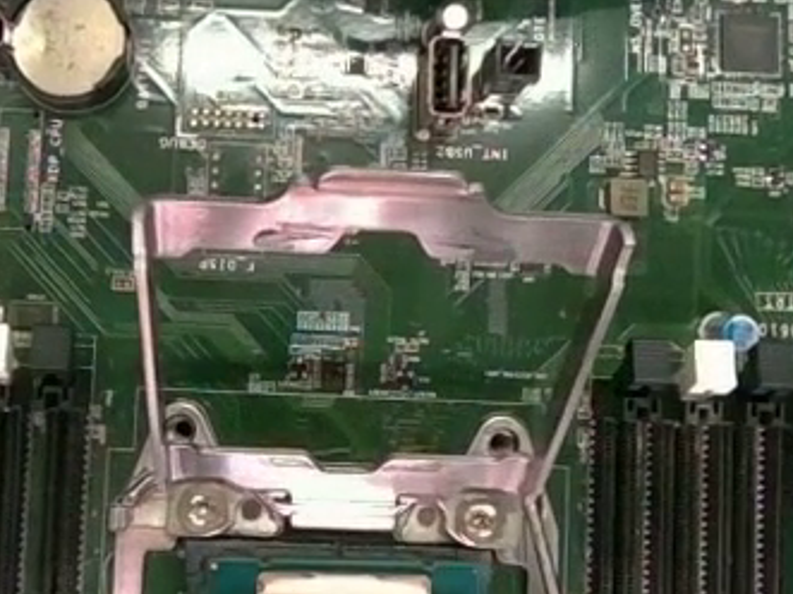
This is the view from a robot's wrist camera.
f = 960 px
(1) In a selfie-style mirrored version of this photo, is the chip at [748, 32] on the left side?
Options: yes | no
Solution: yes
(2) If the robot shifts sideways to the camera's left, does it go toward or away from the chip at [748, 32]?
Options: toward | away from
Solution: away from
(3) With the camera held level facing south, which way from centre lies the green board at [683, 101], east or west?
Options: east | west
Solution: west
